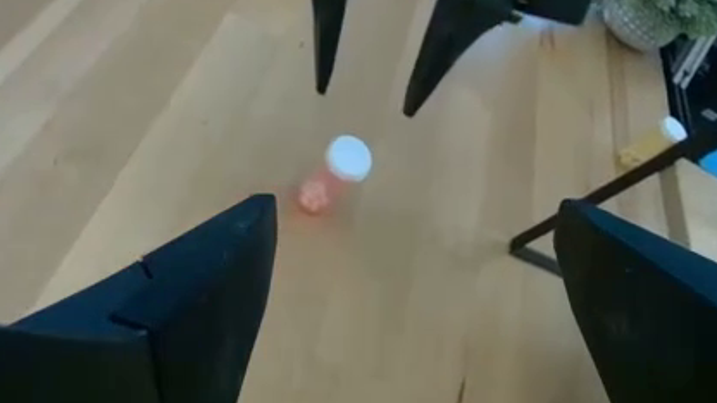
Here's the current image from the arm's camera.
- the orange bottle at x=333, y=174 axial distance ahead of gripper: 9.1in
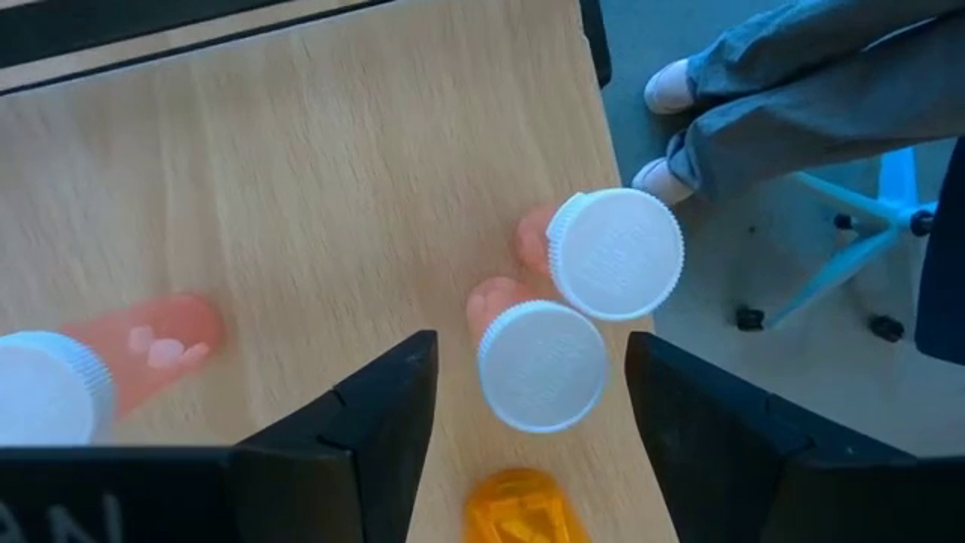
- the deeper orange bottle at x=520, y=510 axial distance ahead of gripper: 0.9in
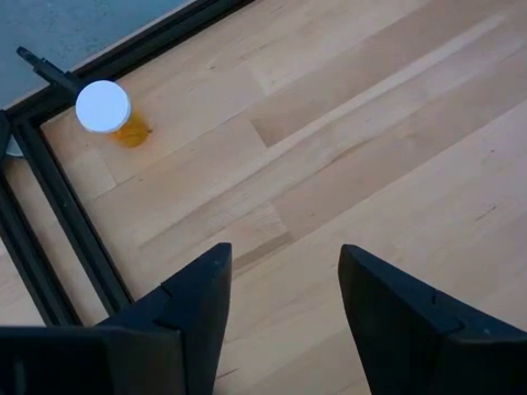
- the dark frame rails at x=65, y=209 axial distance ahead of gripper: 8.5in
